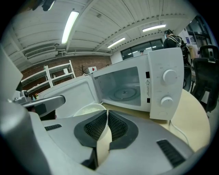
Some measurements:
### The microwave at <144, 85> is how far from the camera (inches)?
7.0 in

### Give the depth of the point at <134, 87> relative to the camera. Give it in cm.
42.8 cm

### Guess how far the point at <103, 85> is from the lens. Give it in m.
0.454 m

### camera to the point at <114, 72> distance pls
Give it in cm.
54.6 cm

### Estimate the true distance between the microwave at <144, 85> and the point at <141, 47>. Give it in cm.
499.9 cm

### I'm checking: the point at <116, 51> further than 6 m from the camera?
no

